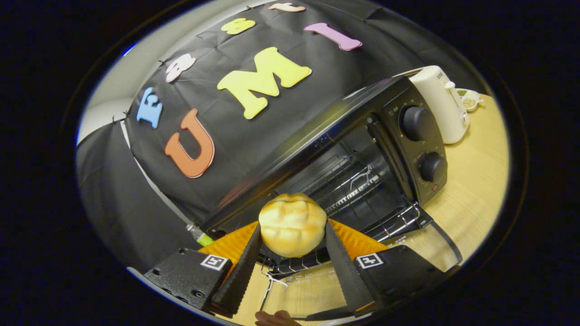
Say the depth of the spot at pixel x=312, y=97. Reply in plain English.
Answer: The camera sees the spot at pixel x=312, y=97 at a depth of 48.1 centimeters.
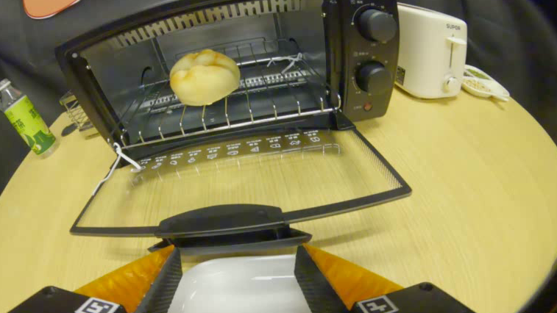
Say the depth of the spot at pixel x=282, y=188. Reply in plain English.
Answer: The camera sees the spot at pixel x=282, y=188 at a depth of 22.5 centimeters.
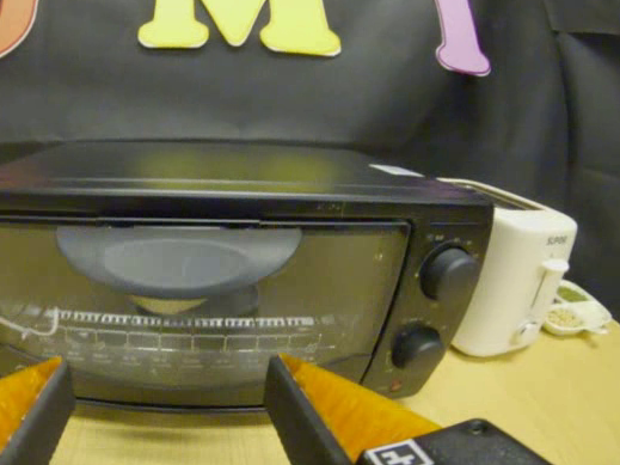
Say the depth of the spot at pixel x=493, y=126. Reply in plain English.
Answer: The camera sees the spot at pixel x=493, y=126 at a depth of 77.2 centimeters.
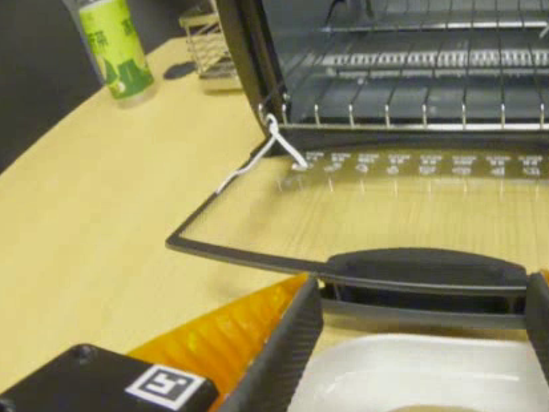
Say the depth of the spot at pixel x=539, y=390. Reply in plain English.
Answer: The camera sees the spot at pixel x=539, y=390 at a depth of 14.3 centimeters.
